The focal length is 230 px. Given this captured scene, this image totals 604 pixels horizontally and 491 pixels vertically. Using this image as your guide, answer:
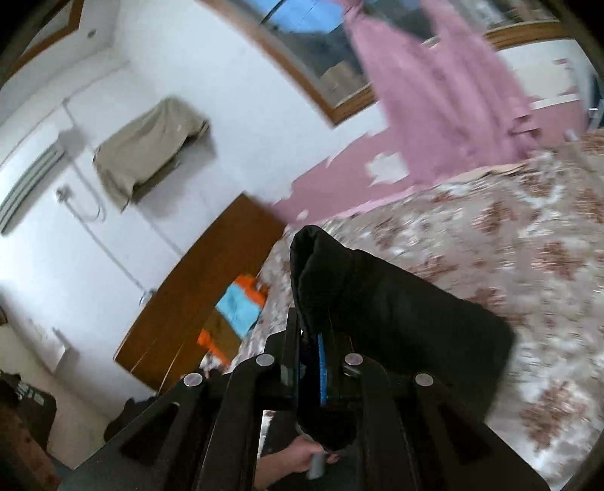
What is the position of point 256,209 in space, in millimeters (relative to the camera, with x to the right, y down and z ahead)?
(-335, -307, 1580)

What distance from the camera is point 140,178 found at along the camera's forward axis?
3.527 ft

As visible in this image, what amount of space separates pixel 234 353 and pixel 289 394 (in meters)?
1.077

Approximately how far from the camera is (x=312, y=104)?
0.940 metres

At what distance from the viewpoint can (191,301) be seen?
1157 mm

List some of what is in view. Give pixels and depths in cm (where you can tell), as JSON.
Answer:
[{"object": "floral bedspread", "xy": [529, 264]}, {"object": "brown wooden board", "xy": [196, 295], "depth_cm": 118.6}]

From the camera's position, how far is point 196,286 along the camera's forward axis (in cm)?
120.2

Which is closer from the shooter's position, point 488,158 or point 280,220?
point 488,158

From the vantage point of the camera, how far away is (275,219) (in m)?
1.649

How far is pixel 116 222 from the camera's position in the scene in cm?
102.9

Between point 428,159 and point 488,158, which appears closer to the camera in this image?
point 488,158

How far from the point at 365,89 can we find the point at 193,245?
1.211 m

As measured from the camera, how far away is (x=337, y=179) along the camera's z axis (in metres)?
1.213

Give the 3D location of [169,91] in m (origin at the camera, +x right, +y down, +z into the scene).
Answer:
(-0.940, -1.130, 1.125)

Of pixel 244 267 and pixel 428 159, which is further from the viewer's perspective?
pixel 244 267

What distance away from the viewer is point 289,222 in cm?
165.1

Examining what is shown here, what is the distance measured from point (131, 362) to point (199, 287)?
591 mm

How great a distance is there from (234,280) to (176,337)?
1.532ft
